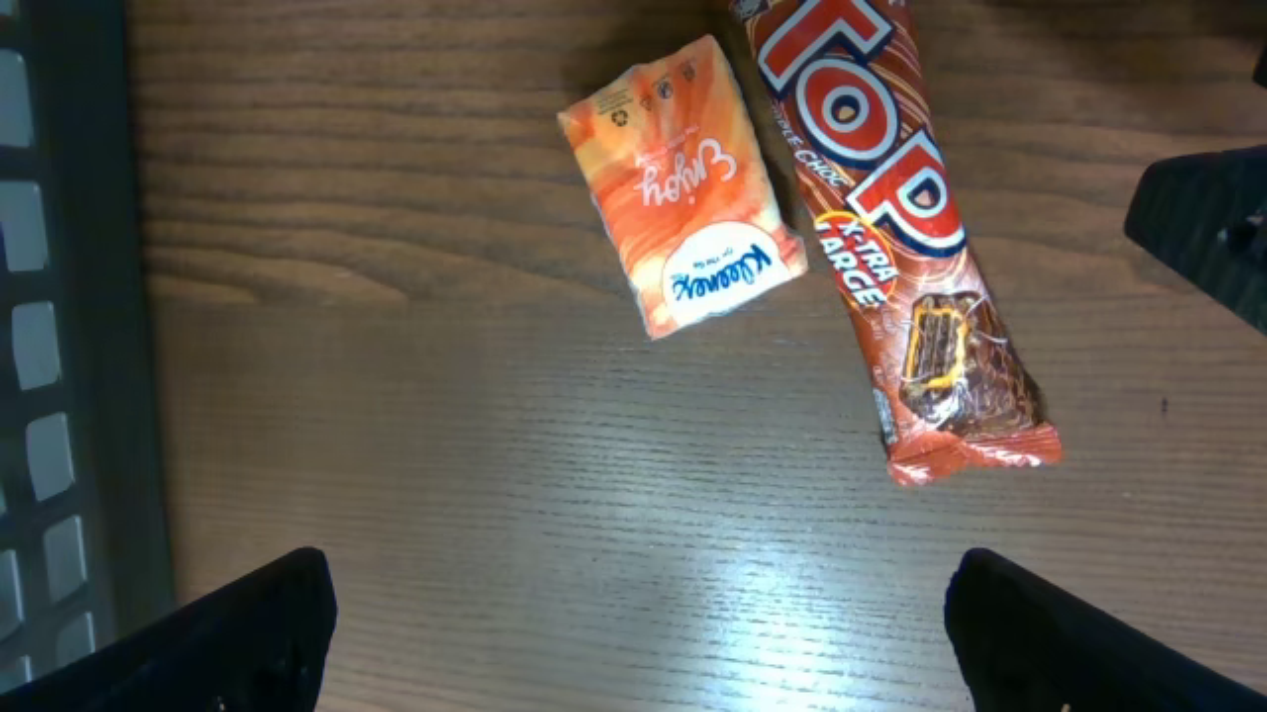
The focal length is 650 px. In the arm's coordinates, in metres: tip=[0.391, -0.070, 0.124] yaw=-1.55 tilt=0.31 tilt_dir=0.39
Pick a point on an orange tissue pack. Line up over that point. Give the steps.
Orange tissue pack: pixel (662, 139)
Spot straight below the gripper: (679, 391)
Error right in the image ≈ -0.004 m
Error up in the image ≈ 0.080 m
Image right, in the arm's axes = (cos(yaw), sin(yaw)) = (cos(-1.55), sin(-1.55)) = (0.021, -1.000)
Image up, in the arm's axes = (-sin(yaw), cos(yaw)) = (1.000, 0.021)
Move = error right · image right + error up · image up = -0.004 · (0.021, -1.000) + 0.080 · (1.000, 0.021) = (0.080, 0.006) m
Target = tip + move = (0.391, -0.070) + (0.080, 0.006) = (0.471, -0.064) m
Length of the move = √(0.080² + 0.006²) = 0.080 m
Already lined up (within 0.02 m)? 0.080 ≥ 0.02, so no
